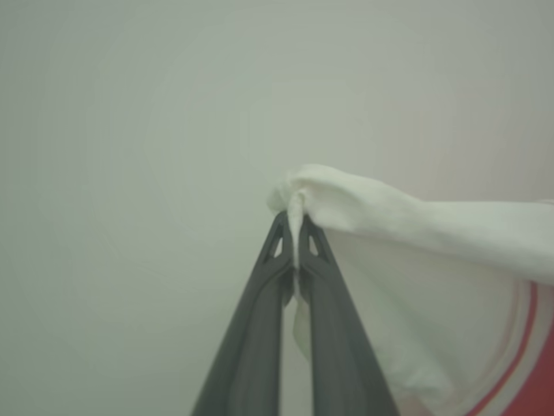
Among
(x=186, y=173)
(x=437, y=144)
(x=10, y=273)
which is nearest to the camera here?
(x=437, y=144)

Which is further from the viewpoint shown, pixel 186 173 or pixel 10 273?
pixel 10 273

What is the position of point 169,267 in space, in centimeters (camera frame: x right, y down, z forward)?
(-9.0, 5.0, 25.0)

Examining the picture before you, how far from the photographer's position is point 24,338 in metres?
0.284

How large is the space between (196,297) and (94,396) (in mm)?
152

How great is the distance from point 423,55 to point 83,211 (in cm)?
32.5

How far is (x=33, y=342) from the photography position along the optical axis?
0.931ft

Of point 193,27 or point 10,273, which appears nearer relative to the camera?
point 193,27

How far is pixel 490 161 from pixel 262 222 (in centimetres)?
18.8

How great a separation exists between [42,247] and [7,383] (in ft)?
0.535

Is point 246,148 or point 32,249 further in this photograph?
point 32,249

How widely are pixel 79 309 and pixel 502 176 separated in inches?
14.89

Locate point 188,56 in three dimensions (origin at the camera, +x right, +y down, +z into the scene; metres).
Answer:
(-0.068, -0.117, 0.222)

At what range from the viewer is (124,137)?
24.0 centimetres

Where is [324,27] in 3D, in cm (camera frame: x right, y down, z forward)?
(4.0, -15.6, 23.4)

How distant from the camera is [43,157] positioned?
9.92 inches

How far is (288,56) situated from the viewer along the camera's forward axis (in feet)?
0.697

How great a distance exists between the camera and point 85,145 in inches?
9.66

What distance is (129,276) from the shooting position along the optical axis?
25.7 cm

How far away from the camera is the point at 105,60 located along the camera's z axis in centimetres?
23.2

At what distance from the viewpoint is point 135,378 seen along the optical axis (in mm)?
274

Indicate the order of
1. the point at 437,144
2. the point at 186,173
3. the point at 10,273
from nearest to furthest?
the point at 437,144, the point at 186,173, the point at 10,273

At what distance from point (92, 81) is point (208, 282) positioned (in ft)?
0.622
